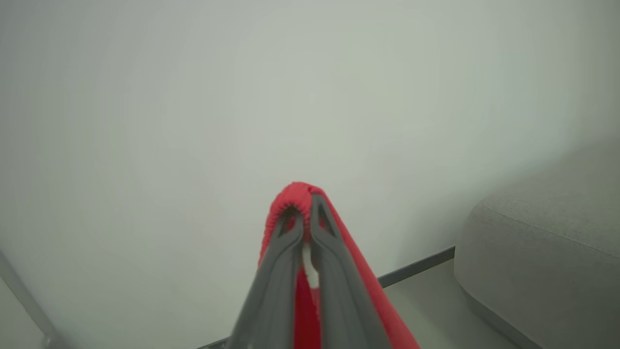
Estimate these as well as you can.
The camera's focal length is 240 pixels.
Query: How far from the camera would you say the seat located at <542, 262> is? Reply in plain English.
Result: The seat located at <542, 262> is at a depth of 398 mm.
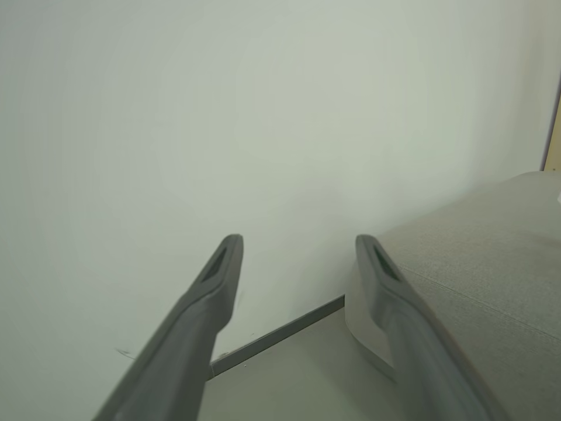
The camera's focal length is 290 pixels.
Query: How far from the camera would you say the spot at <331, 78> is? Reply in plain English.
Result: The spot at <331, 78> is at a depth of 699 mm.
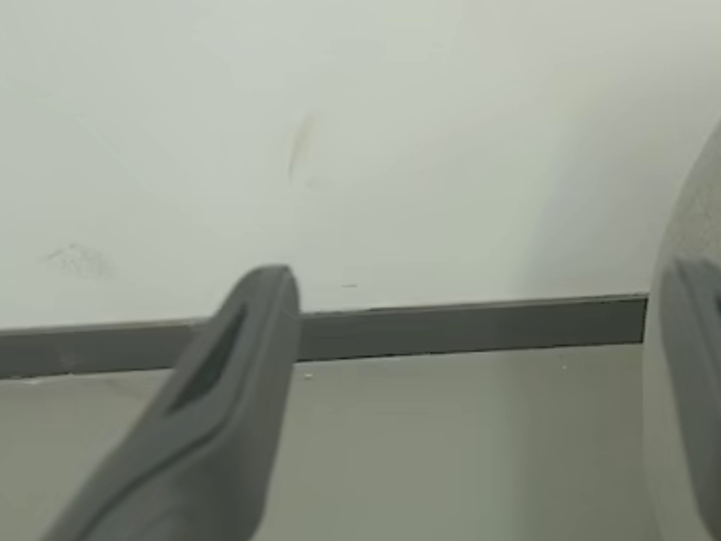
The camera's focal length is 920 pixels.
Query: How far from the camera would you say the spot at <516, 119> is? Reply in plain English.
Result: The spot at <516, 119> is at a depth of 611 mm.
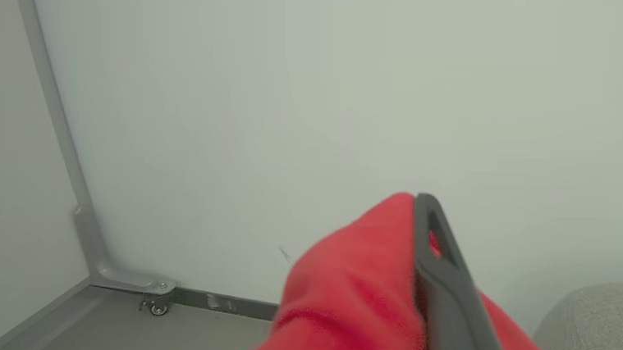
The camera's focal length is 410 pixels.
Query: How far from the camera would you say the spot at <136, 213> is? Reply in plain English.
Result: The spot at <136, 213> is at a depth of 1019 mm.
